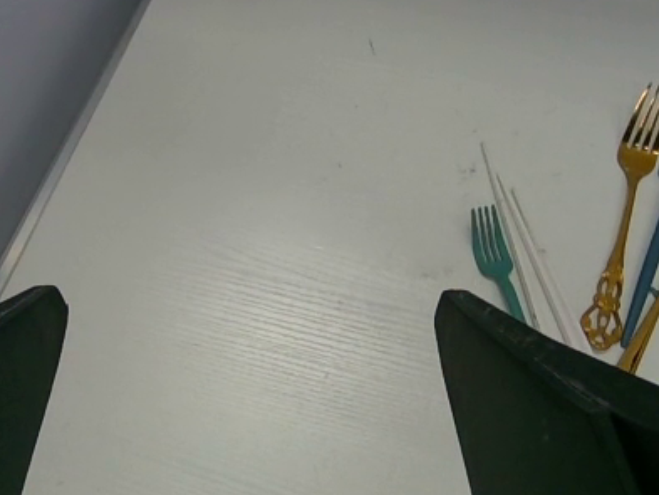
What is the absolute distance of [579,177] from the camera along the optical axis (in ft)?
1.566

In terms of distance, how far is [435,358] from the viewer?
1.369 feet

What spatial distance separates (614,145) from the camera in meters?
0.490

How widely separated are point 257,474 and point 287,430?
0.030 metres

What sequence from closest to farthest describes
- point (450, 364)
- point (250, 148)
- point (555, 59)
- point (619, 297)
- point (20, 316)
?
point (20, 316) < point (450, 364) < point (619, 297) < point (250, 148) < point (555, 59)

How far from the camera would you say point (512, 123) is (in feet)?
1.628

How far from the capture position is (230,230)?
0.450 meters

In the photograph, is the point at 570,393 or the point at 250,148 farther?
the point at 250,148

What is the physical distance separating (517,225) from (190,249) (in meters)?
0.224

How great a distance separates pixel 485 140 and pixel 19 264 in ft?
1.127

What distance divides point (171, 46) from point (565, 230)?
0.332m

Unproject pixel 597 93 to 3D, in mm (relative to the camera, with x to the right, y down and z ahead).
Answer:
(203, -117, 510)

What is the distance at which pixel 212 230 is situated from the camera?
0.450 meters

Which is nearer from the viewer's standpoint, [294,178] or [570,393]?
[570,393]

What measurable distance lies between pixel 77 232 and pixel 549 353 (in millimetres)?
401

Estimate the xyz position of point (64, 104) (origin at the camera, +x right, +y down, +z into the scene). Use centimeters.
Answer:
(-21.7, -11.7, 51.7)

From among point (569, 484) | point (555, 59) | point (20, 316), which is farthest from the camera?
point (555, 59)

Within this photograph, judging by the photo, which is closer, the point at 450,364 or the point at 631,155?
the point at 450,364

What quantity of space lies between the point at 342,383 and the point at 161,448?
116 millimetres

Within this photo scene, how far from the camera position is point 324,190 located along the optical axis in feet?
1.529

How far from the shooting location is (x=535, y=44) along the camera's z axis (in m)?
0.530

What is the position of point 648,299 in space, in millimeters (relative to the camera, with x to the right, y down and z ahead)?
(204, 33, 439)

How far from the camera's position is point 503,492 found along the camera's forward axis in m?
0.112
